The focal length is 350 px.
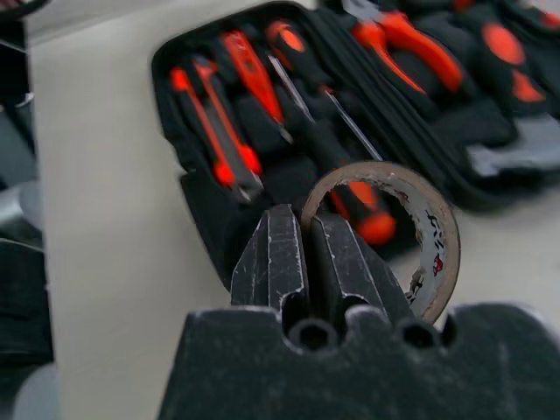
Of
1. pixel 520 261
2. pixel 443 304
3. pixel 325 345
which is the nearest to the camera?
pixel 325 345

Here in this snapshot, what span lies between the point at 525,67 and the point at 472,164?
0.087 metres

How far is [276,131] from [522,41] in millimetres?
187

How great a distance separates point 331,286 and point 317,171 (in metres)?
0.160

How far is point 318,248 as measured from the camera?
7.6 cm

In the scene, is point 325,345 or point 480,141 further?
point 480,141

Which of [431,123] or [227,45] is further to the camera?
[227,45]

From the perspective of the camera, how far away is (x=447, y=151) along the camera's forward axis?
0.690ft

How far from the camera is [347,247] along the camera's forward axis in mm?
73

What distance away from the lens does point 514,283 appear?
192 millimetres

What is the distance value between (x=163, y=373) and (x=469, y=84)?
0.270 meters

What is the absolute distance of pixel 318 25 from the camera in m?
0.275

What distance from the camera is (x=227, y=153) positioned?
23.7cm

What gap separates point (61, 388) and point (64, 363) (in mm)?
14

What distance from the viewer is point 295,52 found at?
27.0 centimetres

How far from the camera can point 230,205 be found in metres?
0.217

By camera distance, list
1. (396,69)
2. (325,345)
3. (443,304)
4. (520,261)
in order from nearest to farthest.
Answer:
1. (325,345)
2. (443,304)
3. (520,261)
4. (396,69)

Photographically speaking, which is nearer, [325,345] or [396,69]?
[325,345]

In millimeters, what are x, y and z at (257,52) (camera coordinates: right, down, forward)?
(-16, -129, 288)

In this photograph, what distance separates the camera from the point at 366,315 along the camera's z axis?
0.064 m

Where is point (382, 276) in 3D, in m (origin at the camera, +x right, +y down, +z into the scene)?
(0.021, 0.013, 0.067)

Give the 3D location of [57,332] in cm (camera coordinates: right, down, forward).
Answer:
(-13.7, 7.8, 21.4)

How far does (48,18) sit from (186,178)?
303mm
